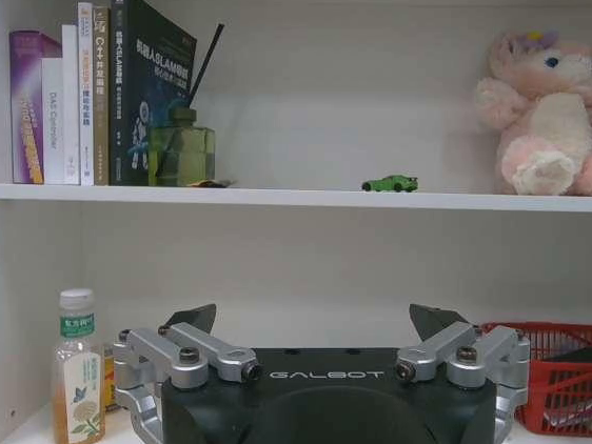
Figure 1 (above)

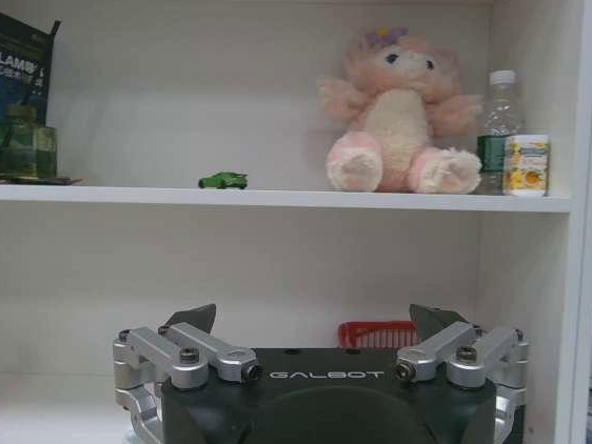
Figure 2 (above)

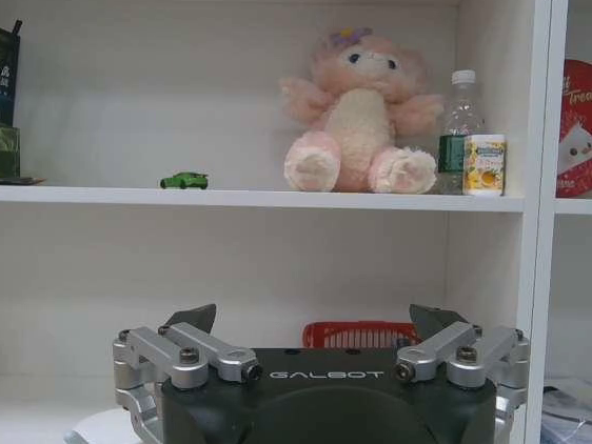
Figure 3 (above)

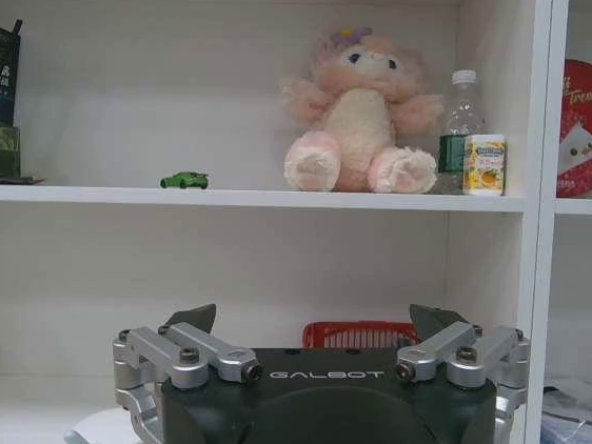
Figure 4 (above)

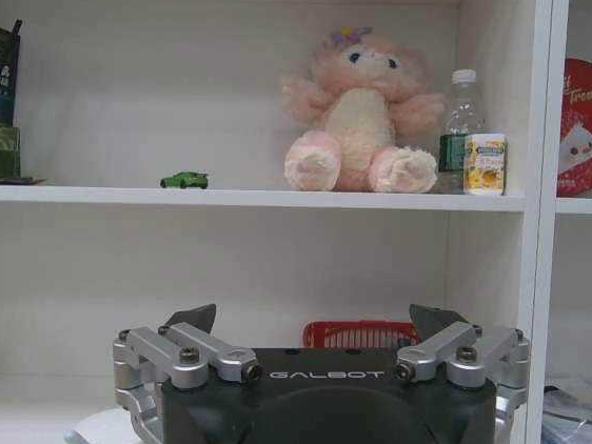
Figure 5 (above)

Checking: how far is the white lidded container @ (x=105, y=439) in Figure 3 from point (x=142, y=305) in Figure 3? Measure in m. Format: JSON {"answer_m": 0.351}
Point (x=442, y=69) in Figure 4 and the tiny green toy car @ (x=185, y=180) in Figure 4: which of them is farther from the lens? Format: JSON {"answer": "point (x=442, y=69) in Figure 4"}
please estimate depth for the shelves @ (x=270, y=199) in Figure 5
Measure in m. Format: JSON {"answer_m": 0.492}
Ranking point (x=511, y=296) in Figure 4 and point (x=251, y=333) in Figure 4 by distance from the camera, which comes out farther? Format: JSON {"answer": "point (x=251, y=333) in Figure 4"}
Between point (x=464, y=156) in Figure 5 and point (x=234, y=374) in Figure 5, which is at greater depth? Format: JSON {"answer": "point (x=464, y=156) in Figure 5"}
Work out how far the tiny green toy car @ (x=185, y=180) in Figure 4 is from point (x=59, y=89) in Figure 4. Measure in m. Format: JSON {"answer_m": 0.345}
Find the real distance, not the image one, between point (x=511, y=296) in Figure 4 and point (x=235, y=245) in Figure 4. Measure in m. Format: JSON {"answer_m": 0.441}
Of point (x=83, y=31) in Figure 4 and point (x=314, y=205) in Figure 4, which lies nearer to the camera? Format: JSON {"answer": "point (x=314, y=205) in Figure 4"}
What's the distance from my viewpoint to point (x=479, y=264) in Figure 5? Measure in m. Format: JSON {"answer_m": 0.616}
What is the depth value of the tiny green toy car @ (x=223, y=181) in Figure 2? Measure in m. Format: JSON {"answer_m": 0.582}
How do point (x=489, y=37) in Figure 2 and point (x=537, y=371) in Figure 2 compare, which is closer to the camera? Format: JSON {"answer": "point (x=537, y=371) in Figure 2"}
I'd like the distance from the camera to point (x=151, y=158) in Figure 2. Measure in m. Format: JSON {"answer_m": 0.730}
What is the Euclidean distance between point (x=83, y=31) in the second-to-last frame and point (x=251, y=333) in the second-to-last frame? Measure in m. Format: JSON {"answer_m": 0.609}
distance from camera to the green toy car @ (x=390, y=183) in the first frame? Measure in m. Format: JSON {"answer_m": 0.594}
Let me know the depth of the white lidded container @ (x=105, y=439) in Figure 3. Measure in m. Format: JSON {"answer_m": 0.415}
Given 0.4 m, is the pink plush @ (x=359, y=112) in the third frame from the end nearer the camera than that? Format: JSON {"answer": false}
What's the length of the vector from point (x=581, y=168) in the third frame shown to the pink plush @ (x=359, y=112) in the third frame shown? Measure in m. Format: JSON {"answer_m": 0.374}
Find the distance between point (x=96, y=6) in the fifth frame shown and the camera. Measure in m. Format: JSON {"answer_m": 0.705}
